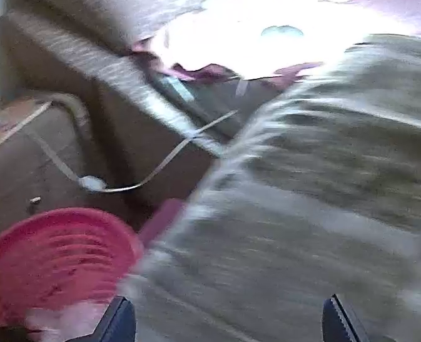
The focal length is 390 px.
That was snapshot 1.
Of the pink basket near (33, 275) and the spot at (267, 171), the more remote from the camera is the pink basket near (33, 275).
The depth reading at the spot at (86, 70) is 887 mm.
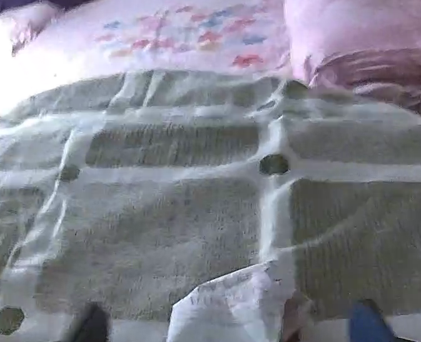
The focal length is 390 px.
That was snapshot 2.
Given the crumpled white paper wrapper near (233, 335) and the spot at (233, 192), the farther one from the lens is the spot at (233, 192).
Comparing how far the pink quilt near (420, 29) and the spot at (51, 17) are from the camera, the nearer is the pink quilt near (420, 29).
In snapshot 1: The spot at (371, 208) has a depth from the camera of 183 mm.
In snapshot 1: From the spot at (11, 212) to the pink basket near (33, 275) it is 554 mm.
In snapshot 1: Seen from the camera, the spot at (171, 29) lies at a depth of 901 mm.
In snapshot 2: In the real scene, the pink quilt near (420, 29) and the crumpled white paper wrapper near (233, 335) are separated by 576 mm, point to point.
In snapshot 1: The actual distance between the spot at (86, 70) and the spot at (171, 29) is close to 229 mm.
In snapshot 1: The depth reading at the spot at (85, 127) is 921 mm.
